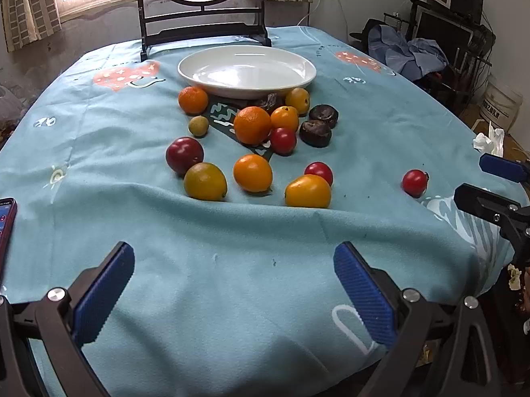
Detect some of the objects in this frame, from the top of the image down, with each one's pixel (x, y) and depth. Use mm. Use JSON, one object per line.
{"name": "white oval plate", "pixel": [240, 72], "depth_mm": 460}
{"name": "yellow fruit", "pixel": [298, 98], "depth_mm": 335}
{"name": "orange fruit", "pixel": [193, 100], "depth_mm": 340}
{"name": "dark brown fruit", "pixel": [326, 113], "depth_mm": 322}
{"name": "orange fruit", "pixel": [287, 117], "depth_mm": 290}
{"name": "orange fruit", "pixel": [252, 125], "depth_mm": 276}
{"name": "yellow fruit", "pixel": [198, 126], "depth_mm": 303}
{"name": "dark brown fruit", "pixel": [316, 133], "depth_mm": 287}
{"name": "red cherry tomato", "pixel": [283, 141], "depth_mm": 274}
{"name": "red cherry tomato", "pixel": [320, 169], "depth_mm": 234}
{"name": "orange fruit", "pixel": [252, 173], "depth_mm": 228}
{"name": "yellow fruit", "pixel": [203, 181], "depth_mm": 214}
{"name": "red cherry tomato", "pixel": [414, 182], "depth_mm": 222}
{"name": "yellow fruit", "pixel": [312, 191], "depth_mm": 205}

